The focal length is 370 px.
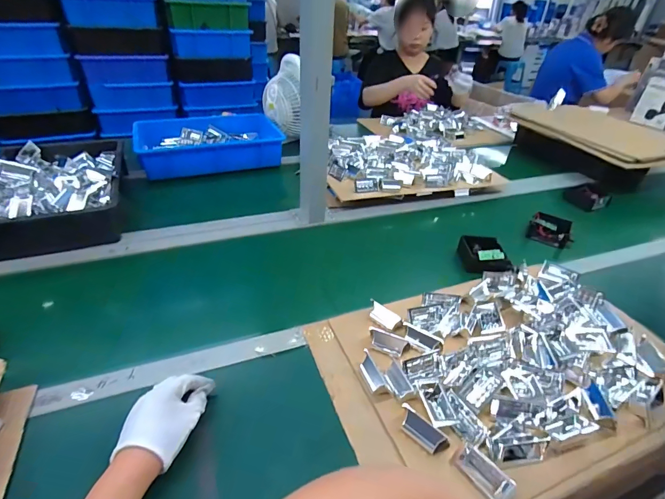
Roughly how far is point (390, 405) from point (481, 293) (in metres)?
0.291

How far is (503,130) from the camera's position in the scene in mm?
1615

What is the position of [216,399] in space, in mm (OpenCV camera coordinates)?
(-152, 197, 484)

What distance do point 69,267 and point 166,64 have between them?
849mm

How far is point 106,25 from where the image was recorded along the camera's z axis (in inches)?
45.48

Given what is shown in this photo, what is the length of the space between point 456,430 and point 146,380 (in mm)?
425

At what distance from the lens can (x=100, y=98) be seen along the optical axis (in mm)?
1253

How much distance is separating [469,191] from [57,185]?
1007 mm

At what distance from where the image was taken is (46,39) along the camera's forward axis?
111.5cm

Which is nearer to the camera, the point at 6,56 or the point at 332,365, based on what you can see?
the point at 332,365

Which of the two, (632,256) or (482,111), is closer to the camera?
(632,256)

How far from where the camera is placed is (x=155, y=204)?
104.3cm

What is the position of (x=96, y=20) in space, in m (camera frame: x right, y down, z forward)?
(-0.731, -0.710, 1.139)

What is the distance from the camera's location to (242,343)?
0.590 m

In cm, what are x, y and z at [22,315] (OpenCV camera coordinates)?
(-61.3, 13.1, 72.8)

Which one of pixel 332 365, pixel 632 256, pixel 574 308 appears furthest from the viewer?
pixel 632 256

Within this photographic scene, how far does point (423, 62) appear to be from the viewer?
69.48 inches

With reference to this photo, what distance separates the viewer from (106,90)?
1252 millimetres

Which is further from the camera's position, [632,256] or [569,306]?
[632,256]

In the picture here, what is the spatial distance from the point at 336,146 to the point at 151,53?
0.708 metres

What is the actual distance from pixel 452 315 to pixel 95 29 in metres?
1.356

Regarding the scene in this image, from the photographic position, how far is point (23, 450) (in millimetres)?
429

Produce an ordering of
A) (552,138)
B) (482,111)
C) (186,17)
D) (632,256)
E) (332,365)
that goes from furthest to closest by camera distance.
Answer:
(482,111) > (552,138) > (186,17) > (632,256) > (332,365)
